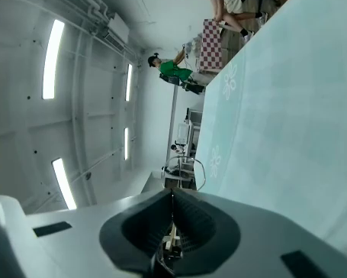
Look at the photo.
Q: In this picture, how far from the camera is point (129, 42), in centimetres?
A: 316.1 cm
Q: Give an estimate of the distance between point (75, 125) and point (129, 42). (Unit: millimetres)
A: 3332 mm
